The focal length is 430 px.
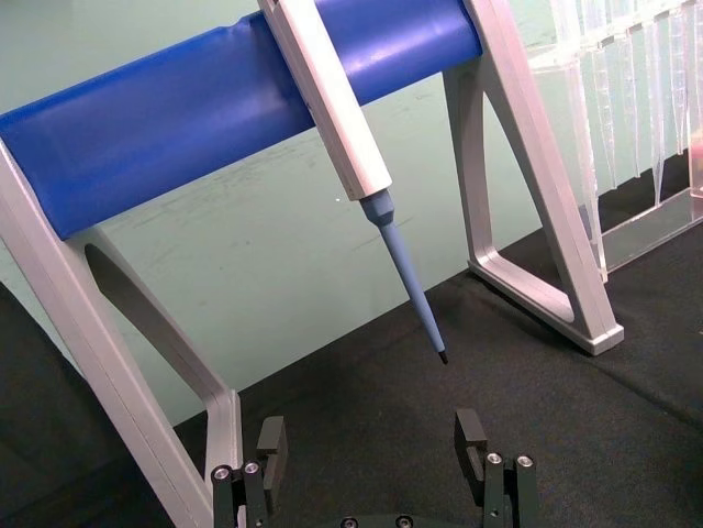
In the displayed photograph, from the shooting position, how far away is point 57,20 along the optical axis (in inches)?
20.62

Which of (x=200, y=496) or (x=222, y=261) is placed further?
(x=222, y=261)

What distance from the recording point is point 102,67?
1.806 feet

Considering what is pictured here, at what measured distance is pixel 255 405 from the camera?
1.261 feet

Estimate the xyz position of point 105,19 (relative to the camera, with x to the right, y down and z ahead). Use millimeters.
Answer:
(-311, -299, 538)

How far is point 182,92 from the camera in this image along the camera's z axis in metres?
0.230

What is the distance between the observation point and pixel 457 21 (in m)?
0.251

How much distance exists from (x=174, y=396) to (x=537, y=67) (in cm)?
68.5

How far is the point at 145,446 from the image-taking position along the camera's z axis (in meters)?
0.237

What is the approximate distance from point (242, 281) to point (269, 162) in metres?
0.190

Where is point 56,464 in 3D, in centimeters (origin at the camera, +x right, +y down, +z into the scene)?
(-37.2, 26.0, 53.8)

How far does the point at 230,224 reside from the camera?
2.147ft

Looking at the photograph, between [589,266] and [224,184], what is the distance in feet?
1.660

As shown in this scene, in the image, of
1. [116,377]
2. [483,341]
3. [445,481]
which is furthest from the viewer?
[483,341]

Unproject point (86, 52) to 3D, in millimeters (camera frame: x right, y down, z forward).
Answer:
(-337, -259, 540)

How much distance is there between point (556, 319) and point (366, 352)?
0.161 m

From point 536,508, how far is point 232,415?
29.4cm

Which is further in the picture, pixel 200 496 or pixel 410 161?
pixel 410 161

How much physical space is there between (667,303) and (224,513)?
324 mm

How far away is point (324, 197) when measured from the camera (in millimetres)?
688

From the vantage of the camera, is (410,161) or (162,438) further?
(410,161)

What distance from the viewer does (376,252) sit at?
74.2cm

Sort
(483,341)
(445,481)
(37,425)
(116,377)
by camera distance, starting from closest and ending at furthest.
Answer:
(116,377) → (445,481) → (483,341) → (37,425)
